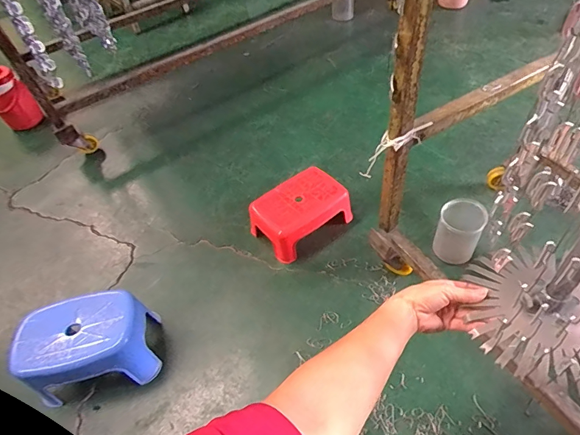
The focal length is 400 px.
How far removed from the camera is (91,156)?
4.365 ft

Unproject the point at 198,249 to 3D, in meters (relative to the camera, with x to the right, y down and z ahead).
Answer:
(-0.243, 0.086, 1.091)

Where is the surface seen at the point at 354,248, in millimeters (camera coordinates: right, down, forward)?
(168, 81, 1027)

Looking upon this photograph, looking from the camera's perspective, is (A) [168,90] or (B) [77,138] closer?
(B) [77,138]

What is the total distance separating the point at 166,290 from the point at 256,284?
224mm

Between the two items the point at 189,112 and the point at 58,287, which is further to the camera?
the point at 189,112

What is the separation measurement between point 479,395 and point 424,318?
412 millimetres

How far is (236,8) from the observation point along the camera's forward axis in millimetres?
2116

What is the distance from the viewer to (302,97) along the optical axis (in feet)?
5.028

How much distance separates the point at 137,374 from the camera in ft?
2.763

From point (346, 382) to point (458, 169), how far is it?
993mm

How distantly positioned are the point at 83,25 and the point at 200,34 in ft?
2.439

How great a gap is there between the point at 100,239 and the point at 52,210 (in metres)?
0.205

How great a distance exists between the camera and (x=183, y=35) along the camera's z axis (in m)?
2.014

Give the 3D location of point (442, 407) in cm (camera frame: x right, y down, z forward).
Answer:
(29.9, 37.3, 77.6)

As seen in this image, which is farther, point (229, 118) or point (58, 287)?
point (229, 118)

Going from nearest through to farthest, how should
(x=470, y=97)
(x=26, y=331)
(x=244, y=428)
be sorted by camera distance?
(x=244, y=428)
(x=470, y=97)
(x=26, y=331)

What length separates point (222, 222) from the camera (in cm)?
112.8

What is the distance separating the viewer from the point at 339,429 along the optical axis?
13.66 inches

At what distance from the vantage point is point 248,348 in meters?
0.928

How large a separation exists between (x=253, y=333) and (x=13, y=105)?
3.824 ft

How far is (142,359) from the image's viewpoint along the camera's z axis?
82.0 cm

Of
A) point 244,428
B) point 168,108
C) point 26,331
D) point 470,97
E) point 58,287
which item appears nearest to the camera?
point 244,428
